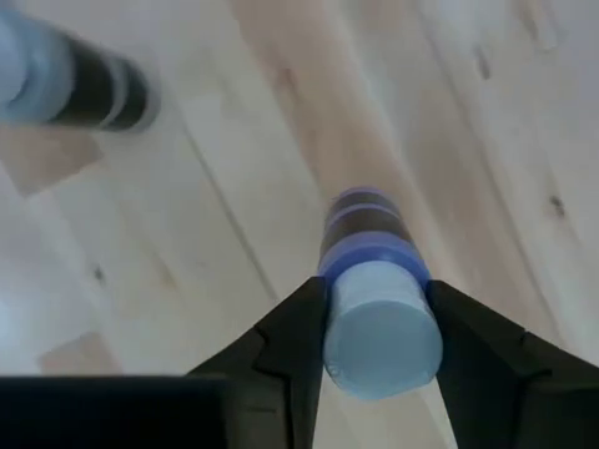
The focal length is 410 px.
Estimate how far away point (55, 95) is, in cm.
12.7
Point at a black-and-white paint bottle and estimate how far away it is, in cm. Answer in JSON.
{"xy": [24, 74], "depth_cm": 11.5}
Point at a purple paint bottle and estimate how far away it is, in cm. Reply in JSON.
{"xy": [382, 351], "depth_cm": 8.4}
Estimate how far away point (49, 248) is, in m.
0.20
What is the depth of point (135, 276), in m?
0.21
